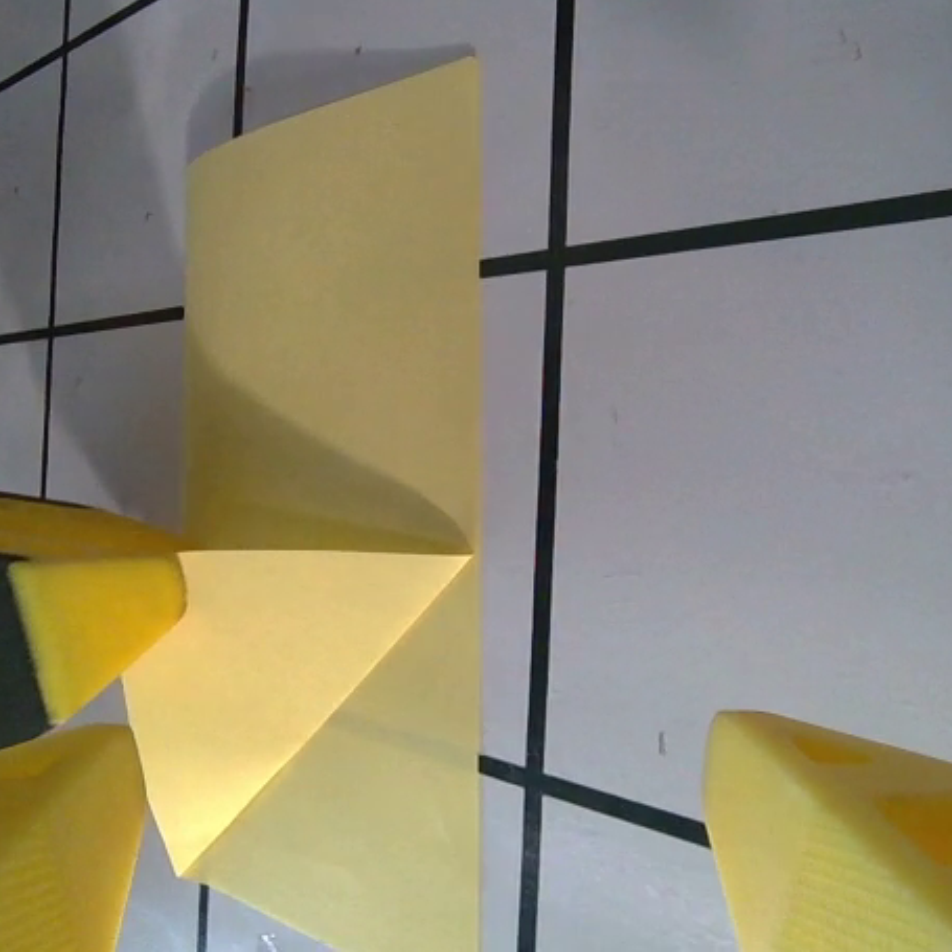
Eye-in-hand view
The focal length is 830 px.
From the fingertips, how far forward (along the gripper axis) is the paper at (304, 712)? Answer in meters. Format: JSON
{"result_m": 0.082}
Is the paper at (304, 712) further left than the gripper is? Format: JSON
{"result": true}
